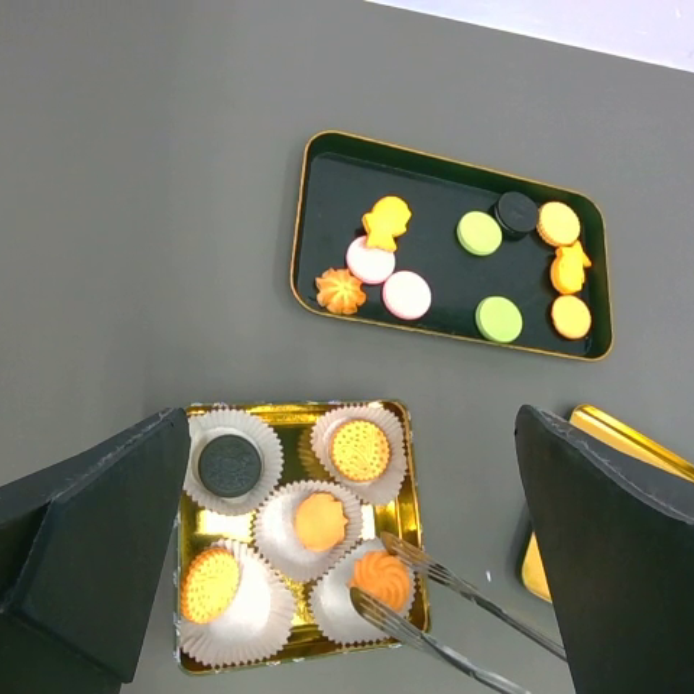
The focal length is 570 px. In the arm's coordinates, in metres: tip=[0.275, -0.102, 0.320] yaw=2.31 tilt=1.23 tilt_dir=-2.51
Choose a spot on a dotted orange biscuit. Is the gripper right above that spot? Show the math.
Dotted orange biscuit: pixel (213, 577)
Where the gripper would land: (241, 503)
Offset right in the picture ≈ -0.017 m
Offset up in the picture ≈ -0.050 m
Picture right, in the arm's axes = (cos(yaw), sin(yaw)) = (cos(2.31), sin(2.31)) = (-0.674, 0.739)
Picture up, in the arm's axes = (-sin(yaw), cos(yaw)) = (-0.739, -0.674)
Move = offset right × picture right + offset up × picture up = -0.017 × (-0.674, 0.739) + (-0.050) × (-0.739, -0.674) = (0.048, 0.021) m
Goal = tip + move = (0.275, -0.102) + (0.048, 0.021) = (0.323, -0.081) m
Length of the move = √(0.048² + 0.021²) = 0.052 m
Lined up (within 0.02 m)? 0.052 ≥ 0.02, so no
